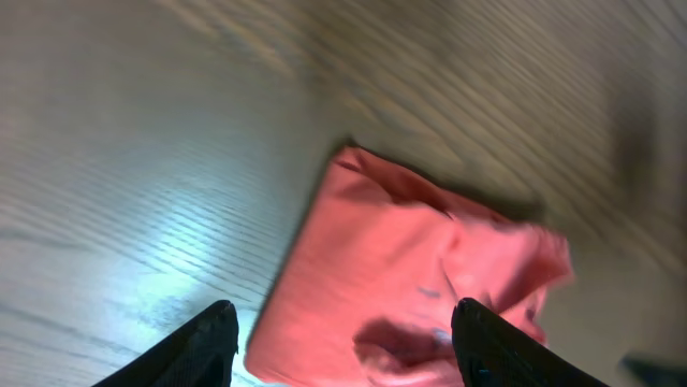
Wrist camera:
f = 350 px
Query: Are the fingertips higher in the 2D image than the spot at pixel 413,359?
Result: yes
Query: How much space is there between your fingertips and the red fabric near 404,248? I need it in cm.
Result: ~16.3 centimeters
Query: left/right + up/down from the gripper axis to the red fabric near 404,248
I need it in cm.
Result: 4.3 centimeters right, 7.4 centimeters down
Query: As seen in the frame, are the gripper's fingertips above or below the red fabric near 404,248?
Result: below
